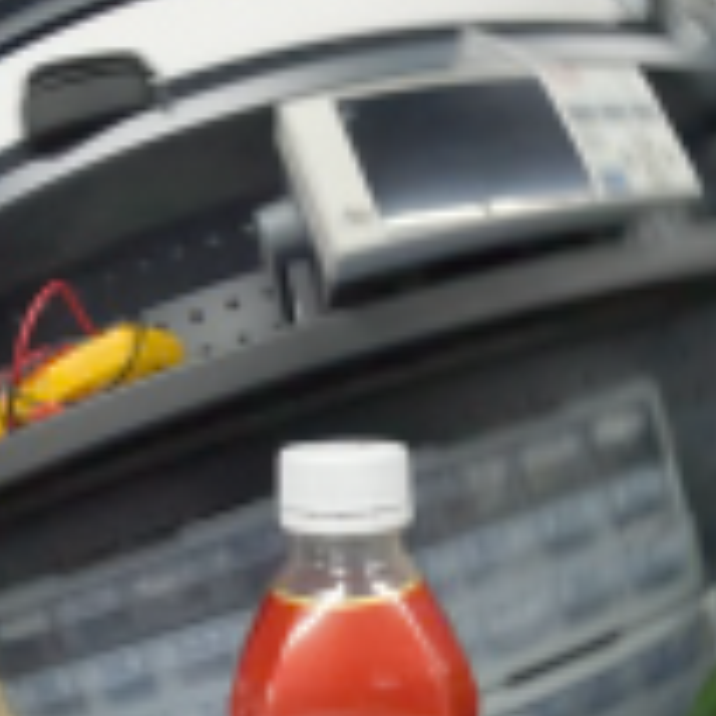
Pixel (277, 558) sits 15.8 inches from the camera.
Between the cluttered desk located at (228, 326) and pixel (164, 551), the one closer to the camera is pixel (164, 551).
Pixel (66, 221) appears at a camera distance of 18.8 inches.
Pixel (558, 368) sits 23.6 inches from the camera.
Of pixel (670, 677) and pixel (614, 263), the camera is farther from pixel (670, 677).
Pixel (87, 221) has a depth from the camera of 19.4 inches.
